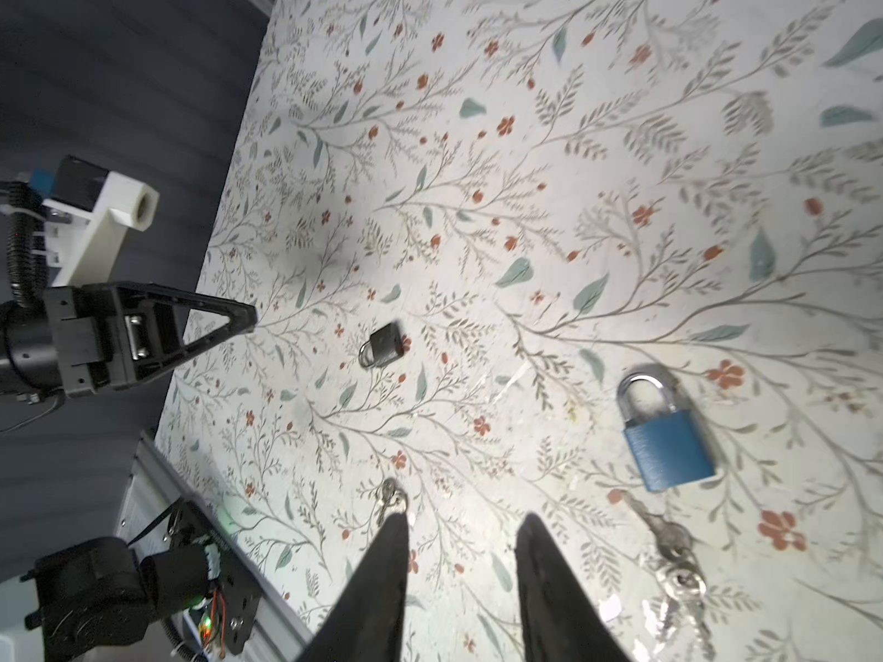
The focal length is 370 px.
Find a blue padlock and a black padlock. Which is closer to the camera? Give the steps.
Blue padlock: pixel (666, 444), depth ≈ 20.9 cm
Black padlock: pixel (382, 343), depth ≈ 34.3 cm
Comparison: 20.9 < 34.3
Closer to the camera: blue padlock
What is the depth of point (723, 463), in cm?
20.5
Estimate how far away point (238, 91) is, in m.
0.63
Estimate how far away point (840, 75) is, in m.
0.20
